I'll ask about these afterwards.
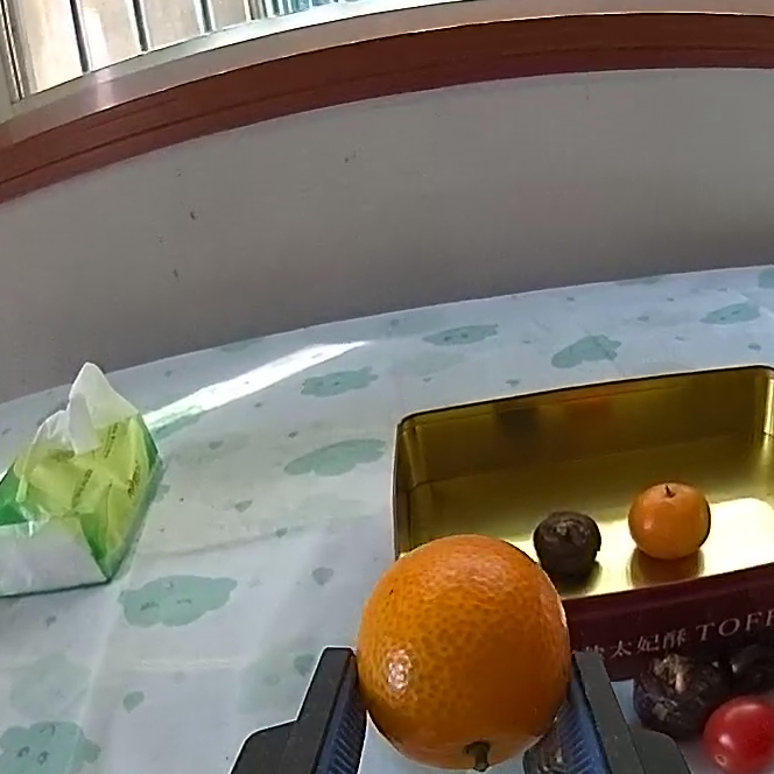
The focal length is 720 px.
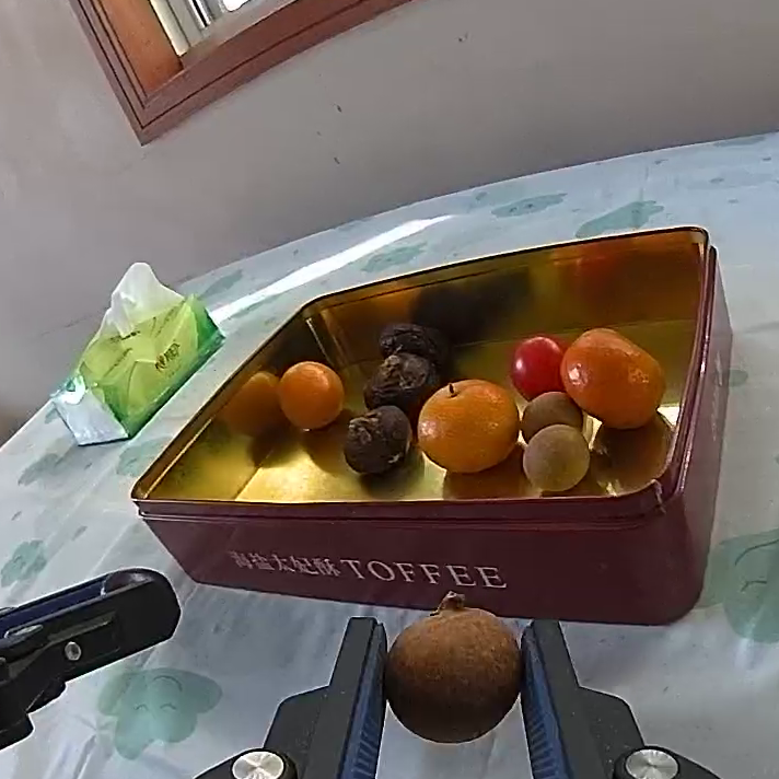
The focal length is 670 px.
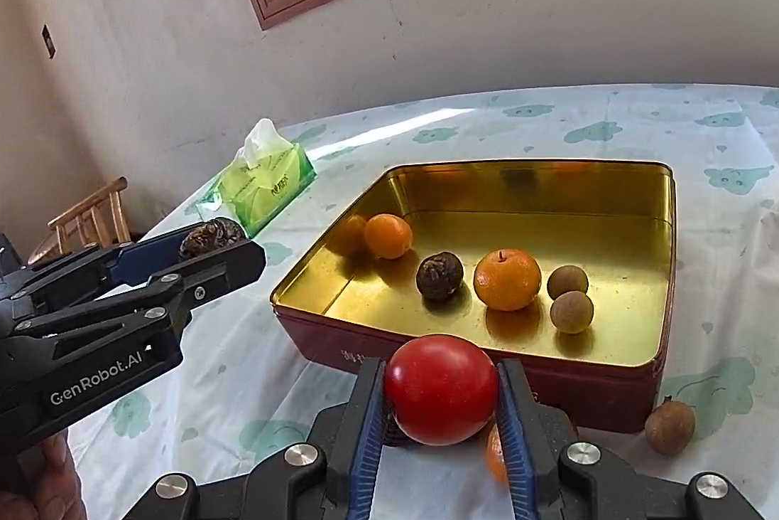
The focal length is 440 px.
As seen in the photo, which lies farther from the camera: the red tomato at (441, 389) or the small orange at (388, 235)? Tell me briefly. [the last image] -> The small orange, by depth.
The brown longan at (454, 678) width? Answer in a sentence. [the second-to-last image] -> That'd be about 2.3 cm.
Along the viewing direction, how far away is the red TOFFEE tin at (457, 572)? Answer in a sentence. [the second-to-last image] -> That's 20.4 cm.
